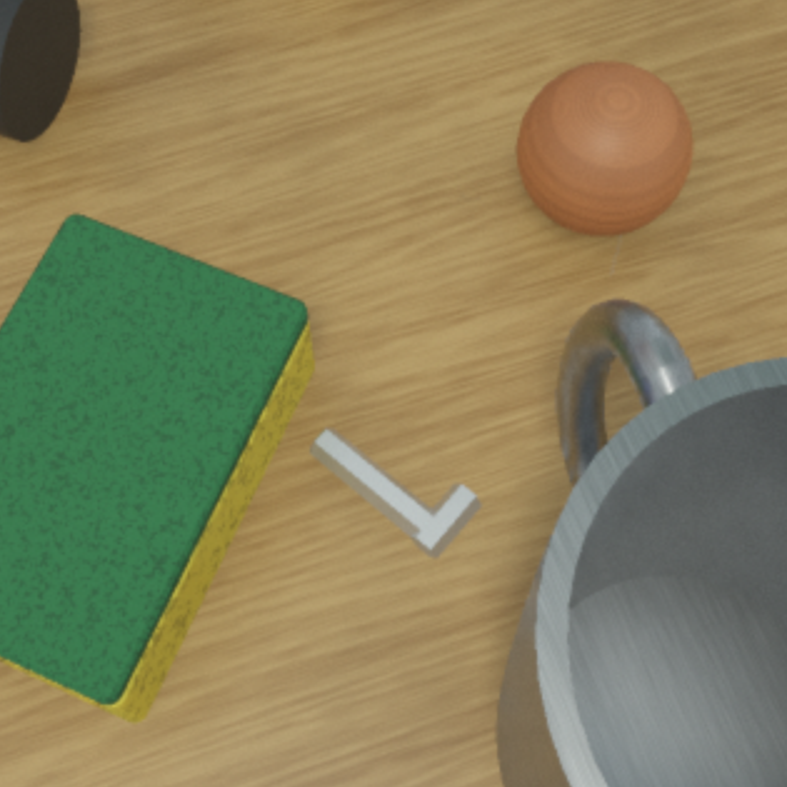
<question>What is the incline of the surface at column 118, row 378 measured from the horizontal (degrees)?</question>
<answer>roughly 0°</answer>
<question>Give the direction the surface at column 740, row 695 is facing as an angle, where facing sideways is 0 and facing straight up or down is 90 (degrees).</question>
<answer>roughly 90°</answer>
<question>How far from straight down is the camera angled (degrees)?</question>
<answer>roughly 21°</answer>
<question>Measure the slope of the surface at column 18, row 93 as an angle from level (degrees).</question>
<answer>roughly 90°</answer>
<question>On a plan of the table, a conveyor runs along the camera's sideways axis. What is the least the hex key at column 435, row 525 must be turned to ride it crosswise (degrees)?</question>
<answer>roughly 51°</answer>
